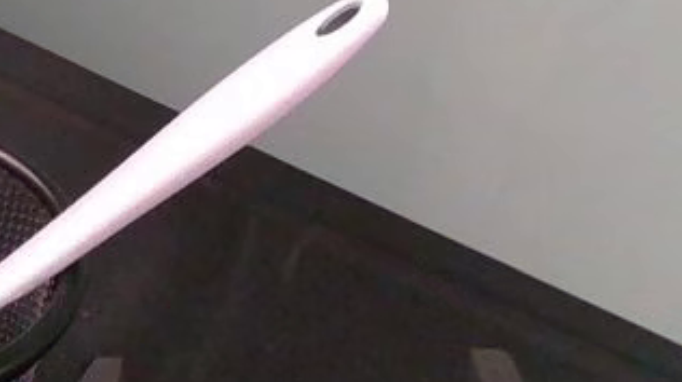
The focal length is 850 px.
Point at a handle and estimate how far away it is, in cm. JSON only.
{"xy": [279, 76], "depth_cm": 16.9}
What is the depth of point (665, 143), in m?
0.69
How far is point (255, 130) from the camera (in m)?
0.17
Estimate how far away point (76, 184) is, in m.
0.37
